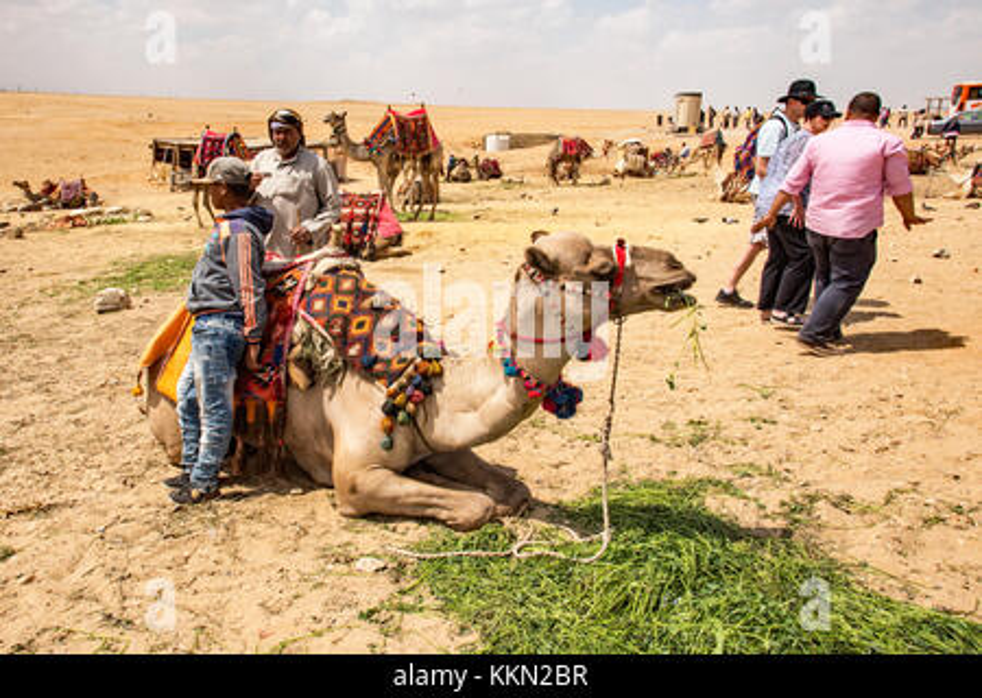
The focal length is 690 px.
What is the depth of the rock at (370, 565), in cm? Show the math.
Endpoints: (353, 564), (387, 564)
Actual size ≈ 17.2 cm
Apparent size = 387 − 353 = 34 px
Depth = focal length × actual size / apparent size = 690 × 17.2 / 34 = 349.1 cm
